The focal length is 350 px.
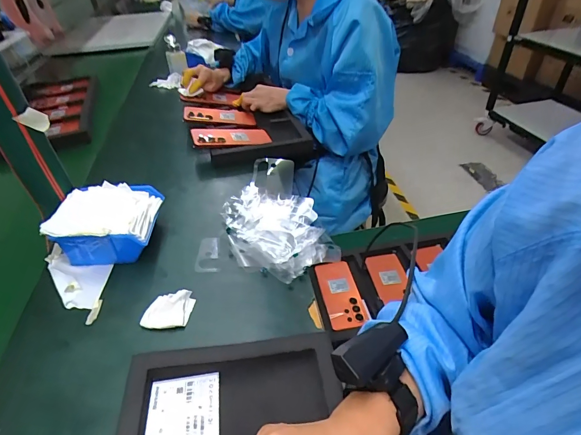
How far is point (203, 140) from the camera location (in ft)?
2.30

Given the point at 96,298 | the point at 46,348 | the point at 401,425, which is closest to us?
the point at 401,425

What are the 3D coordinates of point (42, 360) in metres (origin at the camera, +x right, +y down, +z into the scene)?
(-0.284, 0.164, 0.404)

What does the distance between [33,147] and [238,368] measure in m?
0.39

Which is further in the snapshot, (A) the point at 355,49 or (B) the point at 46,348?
(A) the point at 355,49

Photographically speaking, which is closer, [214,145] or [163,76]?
[214,145]

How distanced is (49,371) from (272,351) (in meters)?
0.25

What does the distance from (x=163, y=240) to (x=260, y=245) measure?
6.21 inches

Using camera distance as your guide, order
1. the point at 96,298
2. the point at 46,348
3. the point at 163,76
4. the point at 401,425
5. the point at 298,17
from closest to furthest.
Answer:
the point at 401,425 < the point at 46,348 < the point at 96,298 < the point at 298,17 < the point at 163,76

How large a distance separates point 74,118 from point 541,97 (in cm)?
195.0

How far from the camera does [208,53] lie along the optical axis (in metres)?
0.96

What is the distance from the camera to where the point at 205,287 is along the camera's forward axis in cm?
49.1

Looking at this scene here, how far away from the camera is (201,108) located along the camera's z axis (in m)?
0.81

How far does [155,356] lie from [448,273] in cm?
31.5

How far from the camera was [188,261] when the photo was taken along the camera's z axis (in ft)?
1.75

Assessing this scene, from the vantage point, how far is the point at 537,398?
218mm

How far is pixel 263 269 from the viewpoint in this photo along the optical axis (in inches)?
19.75

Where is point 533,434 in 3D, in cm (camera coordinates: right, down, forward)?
(14.9, 13.3, 21.7)

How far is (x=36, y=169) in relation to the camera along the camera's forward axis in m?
0.48

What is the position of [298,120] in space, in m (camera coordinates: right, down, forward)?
(0.018, -0.223, 0.811)

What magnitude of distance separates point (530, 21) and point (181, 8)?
1.45 metres

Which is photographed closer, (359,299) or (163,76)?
(359,299)

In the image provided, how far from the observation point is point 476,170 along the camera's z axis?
5.766 feet
